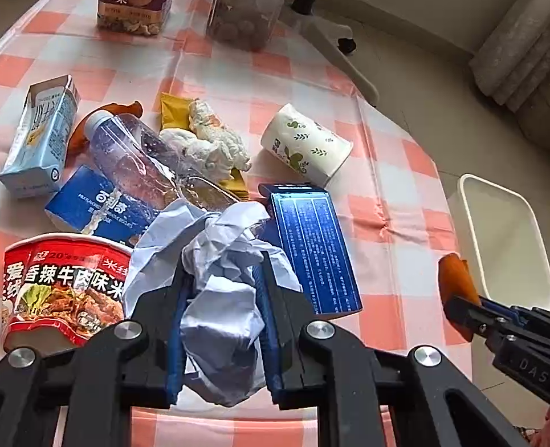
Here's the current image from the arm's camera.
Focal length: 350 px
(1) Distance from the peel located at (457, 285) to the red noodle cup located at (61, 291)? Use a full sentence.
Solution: From the red noodle cup located at (61, 291) to the peel located at (457, 285) it is 27.0 centimetres.
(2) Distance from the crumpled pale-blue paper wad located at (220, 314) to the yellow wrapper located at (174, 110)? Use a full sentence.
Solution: From the yellow wrapper located at (174, 110) to the crumpled pale-blue paper wad located at (220, 314) it is 29.8 centimetres.
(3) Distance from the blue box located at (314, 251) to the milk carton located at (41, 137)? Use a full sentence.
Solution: From the milk carton located at (41, 137) to the blue box located at (314, 251) it is 24.7 centimetres.
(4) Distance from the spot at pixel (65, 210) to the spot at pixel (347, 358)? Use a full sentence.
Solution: From the spot at pixel (347, 358) to the spot at pixel (65, 210) it is 25.6 centimetres.
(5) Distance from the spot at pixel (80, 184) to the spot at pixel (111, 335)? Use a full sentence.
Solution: From the spot at pixel (111, 335) to the spot at pixel (80, 184) it is 23.6 centimetres.
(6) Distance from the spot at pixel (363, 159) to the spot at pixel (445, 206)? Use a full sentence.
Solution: From the spot at pixel (445, 206) to the spot at pixel (363, 159) it is 13.8 centimetres.
